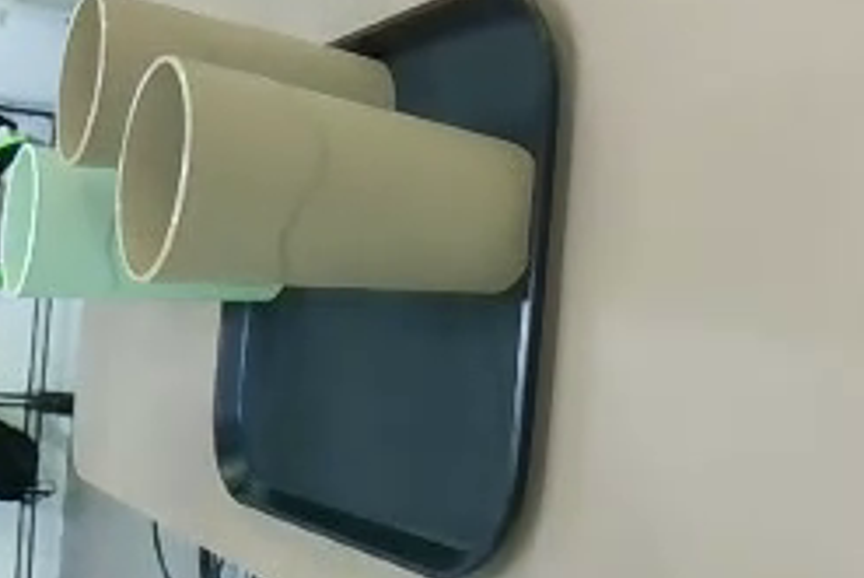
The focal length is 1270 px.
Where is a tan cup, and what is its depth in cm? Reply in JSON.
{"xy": [253, 183], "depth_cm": 44.4}
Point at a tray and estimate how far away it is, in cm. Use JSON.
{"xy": [376, 411], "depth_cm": 63.4}
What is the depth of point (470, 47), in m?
0.567
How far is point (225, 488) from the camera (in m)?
0.768
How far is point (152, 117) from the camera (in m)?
0.496
